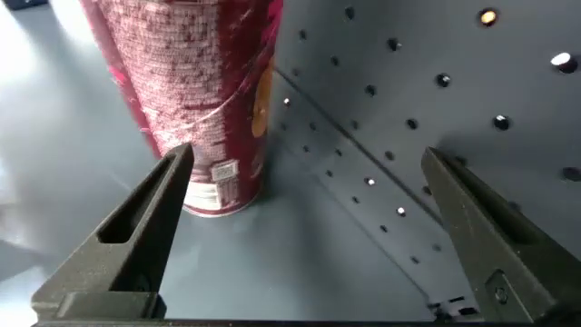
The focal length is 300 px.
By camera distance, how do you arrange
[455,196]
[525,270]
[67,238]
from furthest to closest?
[67,238] > [455,196] > [525,270]

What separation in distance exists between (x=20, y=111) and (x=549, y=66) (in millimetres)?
322

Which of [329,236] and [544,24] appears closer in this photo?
[544,24]

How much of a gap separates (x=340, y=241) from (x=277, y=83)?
11.3cm

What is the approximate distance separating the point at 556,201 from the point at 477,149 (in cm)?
2.6

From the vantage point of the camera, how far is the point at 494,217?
8.5 centimetres

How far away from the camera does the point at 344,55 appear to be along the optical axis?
12.8cm

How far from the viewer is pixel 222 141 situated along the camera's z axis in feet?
0.445

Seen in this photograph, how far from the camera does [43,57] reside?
270 mm

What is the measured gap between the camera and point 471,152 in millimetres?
104

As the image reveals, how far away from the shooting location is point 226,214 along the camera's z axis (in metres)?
0.195

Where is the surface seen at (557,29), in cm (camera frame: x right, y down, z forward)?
(6.3, -3.2, 7.0)

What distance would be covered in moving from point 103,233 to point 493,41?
0.381 feet

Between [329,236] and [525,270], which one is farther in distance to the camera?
[329,236]

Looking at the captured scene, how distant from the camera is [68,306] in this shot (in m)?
0.059

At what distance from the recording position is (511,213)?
8.2 centimetres

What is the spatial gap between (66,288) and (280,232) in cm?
14.9

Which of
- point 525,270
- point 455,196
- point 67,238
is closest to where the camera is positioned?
point 525,270

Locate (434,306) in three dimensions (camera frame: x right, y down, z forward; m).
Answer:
(0.085, 0.083, 0.175)

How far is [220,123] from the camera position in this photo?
4.99 inches

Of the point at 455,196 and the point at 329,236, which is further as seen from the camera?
the point at 329,236

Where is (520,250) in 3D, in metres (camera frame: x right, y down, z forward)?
(0.055, 0.020, 0.071)

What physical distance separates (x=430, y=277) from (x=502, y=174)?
88 millimetres
